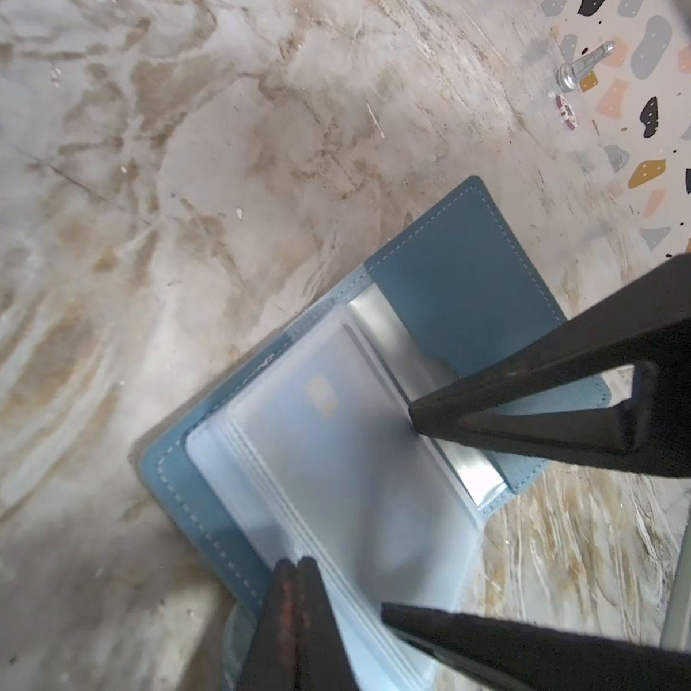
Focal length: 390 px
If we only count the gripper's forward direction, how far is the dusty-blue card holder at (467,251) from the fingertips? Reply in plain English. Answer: The dusty-blue card holder at (467,251) lies ahead of the gripper tips, along the gripper axis, by 8.3cm.
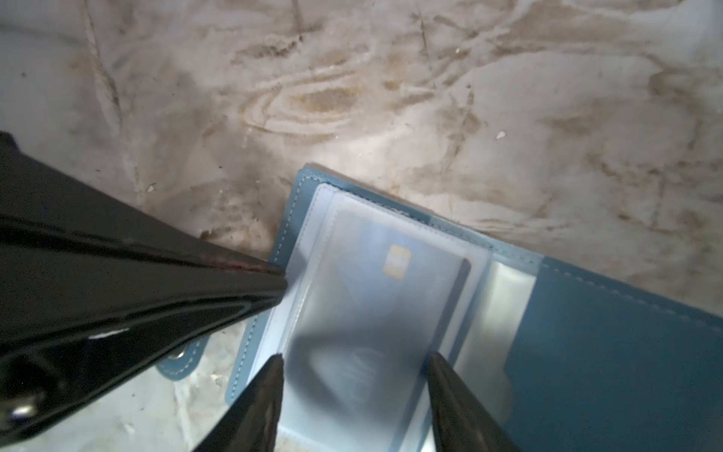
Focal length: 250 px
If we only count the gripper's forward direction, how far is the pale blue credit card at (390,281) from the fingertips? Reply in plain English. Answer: The pale blue credit card at (390,281) lies ahead of the gripper tips, along the gripper axis, by 1.6cm.
